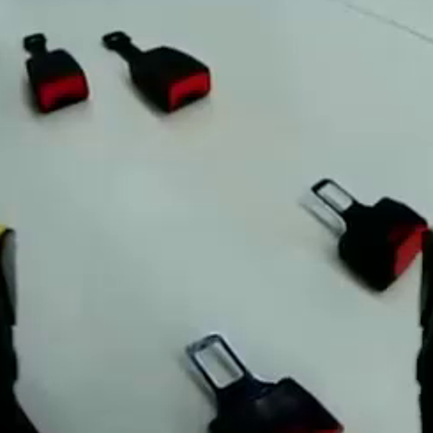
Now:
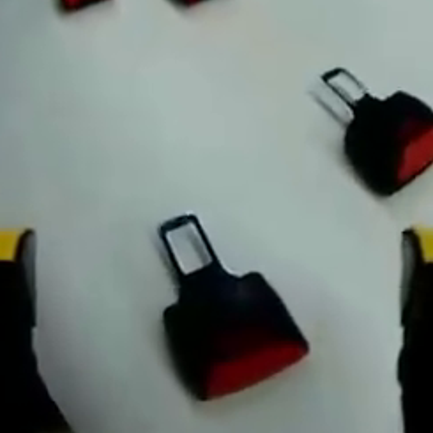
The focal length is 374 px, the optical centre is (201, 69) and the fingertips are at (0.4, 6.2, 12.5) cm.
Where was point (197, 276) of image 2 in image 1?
[231, 389]
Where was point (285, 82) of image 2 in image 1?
[273, 194]
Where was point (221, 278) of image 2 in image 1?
[256, 387]
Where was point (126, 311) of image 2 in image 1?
[169, 432]
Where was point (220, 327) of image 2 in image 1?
[265, 429]
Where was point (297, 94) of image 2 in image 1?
[289, 207]
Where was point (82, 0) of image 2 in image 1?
[57, 103]
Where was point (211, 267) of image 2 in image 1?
[243, 380]
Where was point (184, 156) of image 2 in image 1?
[192, 276]
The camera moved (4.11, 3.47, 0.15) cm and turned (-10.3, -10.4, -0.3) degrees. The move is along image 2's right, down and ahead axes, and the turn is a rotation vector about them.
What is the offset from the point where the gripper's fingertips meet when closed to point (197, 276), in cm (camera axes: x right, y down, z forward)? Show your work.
Match in image 1: (231, 389)
Lens distortion: too large to triangulate
Estimated depth: about 14.3 cm
Right of the camera: about -0.2 cm
Down from the camera: about 8.9 cm
From the fingertips = (right, down, depth) - fingertips = (-0.2, 8.9, 14.3) - (0.4, 6.2, 12.5) = (-0.6, 2.7, 1.8) cm
If I closed now, would that point be between the fingertips? no
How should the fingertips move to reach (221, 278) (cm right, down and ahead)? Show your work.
Match in image 1: (256, 387)
Lens distortion: too large to triangulate
Estimated depth: about 13.6 cm
Right of the camera: about 0.8 cm
Down from the camera: about 8.5 cm
From the fingertips = (right, down, depth) - fingertips = (0.8, 8.5, 13.6) - (0.4, 6.2, 12.5) = (0.4, 2.3, 1.1) cm
If I closed now, would that point be between the fingertips? no
